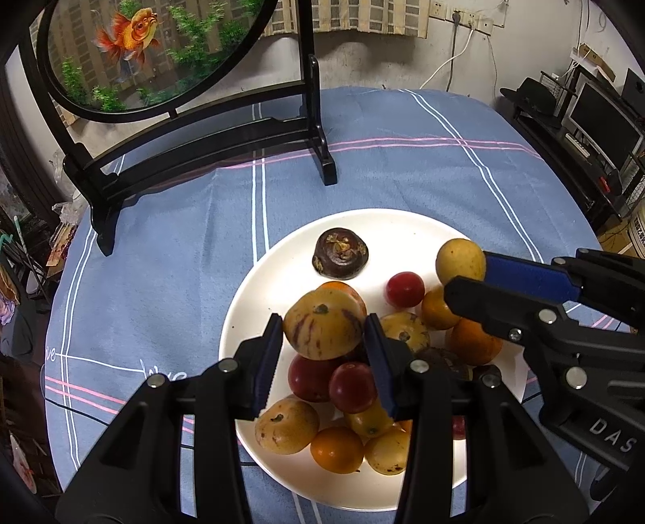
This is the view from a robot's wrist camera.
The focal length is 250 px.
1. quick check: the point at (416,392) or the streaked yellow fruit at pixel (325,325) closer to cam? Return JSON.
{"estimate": "point at (416,392)"}
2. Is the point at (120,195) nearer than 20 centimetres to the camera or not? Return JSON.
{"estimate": false}
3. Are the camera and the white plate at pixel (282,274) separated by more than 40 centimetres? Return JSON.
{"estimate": false}
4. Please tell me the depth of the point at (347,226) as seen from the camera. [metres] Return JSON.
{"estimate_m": 0.222}
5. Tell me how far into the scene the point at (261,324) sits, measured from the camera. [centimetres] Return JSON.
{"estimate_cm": 19.2}
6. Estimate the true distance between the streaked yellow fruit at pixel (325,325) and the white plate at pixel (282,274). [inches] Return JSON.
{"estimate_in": 4.2}
